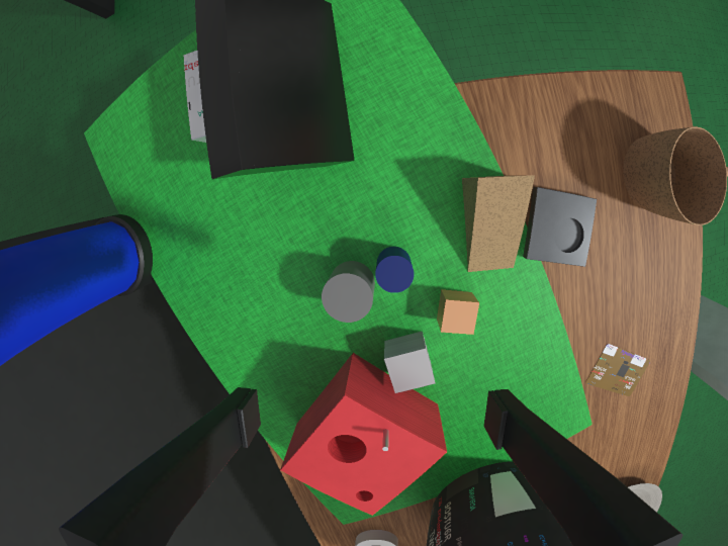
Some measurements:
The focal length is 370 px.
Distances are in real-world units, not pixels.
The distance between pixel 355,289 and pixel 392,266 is 3.6 cm.
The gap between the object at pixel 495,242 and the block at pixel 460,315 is 1.9 cm.
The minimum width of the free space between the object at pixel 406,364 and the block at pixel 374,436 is 0.5 cm.
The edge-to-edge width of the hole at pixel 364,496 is 1.8 cm.
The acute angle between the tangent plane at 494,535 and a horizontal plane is 86°.
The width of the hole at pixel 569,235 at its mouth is 3.4 cm.
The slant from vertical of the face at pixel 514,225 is 55°.
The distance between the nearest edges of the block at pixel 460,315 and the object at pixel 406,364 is 1.8 cm.
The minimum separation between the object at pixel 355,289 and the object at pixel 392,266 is 0.6 cm.
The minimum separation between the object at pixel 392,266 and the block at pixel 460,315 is 3.6 cm.
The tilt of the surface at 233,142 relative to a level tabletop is 28°.
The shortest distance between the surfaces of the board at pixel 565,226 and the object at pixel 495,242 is 1.0 cm.
